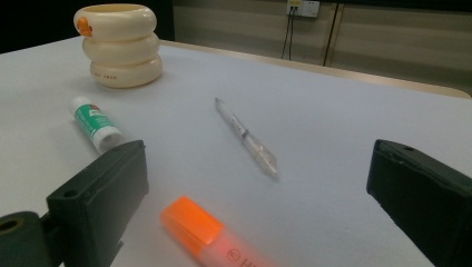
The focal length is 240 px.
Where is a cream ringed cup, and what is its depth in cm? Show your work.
Location: (118, 43)
Edge pixels: (83, 50), (158, 40)
Apparent size = sqrt((158 - 83)^2 + (50 - 40)^2) = 76 px
Actual size ≈ 9.7 cm
Depth = focal length * actual size / apparent size = 240 * 9.7 / 76 = 30.6 cm
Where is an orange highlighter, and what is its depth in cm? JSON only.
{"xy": [214, 233], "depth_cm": 14.4}
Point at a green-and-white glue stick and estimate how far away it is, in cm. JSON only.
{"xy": [96, 122], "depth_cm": 22.5}
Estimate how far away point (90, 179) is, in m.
0.06
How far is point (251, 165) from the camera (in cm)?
21.7
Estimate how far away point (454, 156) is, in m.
0.23
